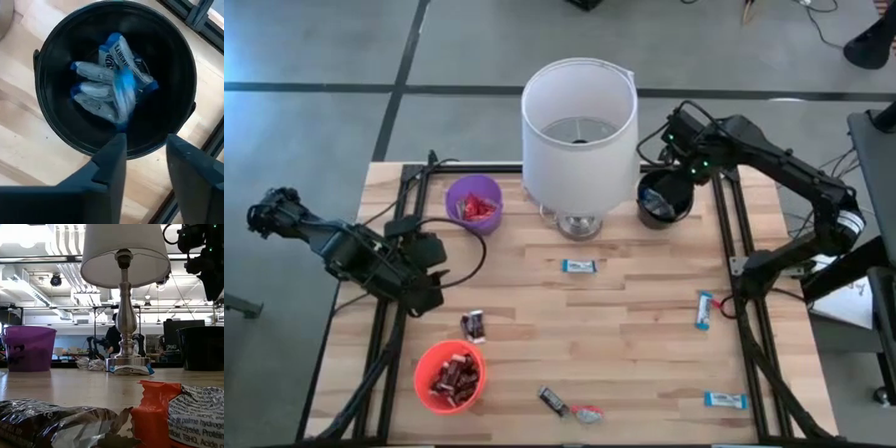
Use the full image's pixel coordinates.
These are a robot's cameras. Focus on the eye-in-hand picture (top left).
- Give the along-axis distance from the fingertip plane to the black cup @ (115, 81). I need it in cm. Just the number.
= 14.4
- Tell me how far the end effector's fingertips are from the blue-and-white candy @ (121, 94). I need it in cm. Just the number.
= 14.3
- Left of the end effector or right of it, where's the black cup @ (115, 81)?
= left
